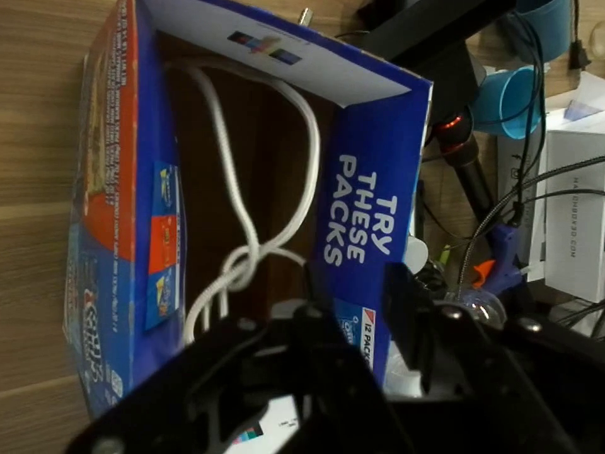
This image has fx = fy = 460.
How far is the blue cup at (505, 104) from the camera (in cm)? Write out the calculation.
Physical span ≈ 6.7 cm
Opposite edges: (501, 135), (511, 71)
Apparent span = sqrt((511 - 501)^2 + (135 - 71)^2) = 65 px
Depth = focal length * physical span / apparent span = 460 * 6.7 / 65 = 47.4 cm
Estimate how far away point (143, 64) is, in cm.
19.3
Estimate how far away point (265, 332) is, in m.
0.124
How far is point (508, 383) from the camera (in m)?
0.091
